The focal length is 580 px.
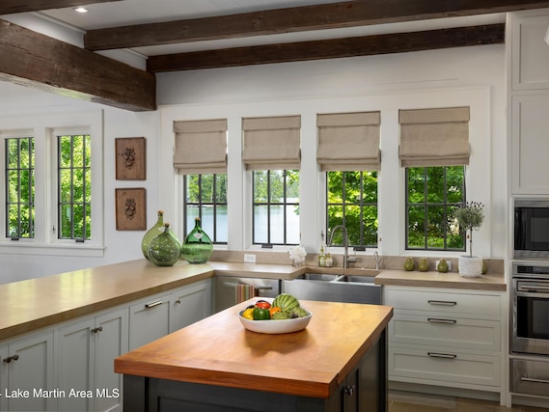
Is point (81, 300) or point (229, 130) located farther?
point (229, 130)

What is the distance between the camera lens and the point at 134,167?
570 cm

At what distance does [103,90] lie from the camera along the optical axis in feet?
15.8

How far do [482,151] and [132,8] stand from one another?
2.89 m

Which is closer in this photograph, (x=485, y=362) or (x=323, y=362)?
(x=323, y=362)

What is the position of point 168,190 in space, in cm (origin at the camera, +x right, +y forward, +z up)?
(-103, 563, 15)

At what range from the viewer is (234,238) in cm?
542

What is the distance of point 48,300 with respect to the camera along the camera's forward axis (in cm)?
323

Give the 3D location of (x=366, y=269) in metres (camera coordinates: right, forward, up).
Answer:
(0.77, 4.89, -0.54)

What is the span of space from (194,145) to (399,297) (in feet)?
7.93

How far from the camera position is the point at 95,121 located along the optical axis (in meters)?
5.85

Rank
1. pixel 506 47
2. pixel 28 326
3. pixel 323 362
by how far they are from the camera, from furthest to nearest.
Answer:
pixel 506 47 > pixel 28 326 > pixel 323 362

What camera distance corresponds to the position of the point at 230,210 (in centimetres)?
543

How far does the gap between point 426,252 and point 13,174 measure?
178 inches

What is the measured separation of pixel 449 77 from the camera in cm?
472

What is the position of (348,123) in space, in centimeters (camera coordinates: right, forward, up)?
(64, 500, 71)

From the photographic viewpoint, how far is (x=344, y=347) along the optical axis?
2.39 meters

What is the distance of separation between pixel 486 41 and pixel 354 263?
6.88ft

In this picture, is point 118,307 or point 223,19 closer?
point 118,307

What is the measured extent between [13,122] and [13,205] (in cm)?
92

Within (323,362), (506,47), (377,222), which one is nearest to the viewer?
(323,362)

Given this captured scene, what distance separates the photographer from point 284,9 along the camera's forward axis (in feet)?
13.6

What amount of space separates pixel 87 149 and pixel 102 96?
4.51 feet
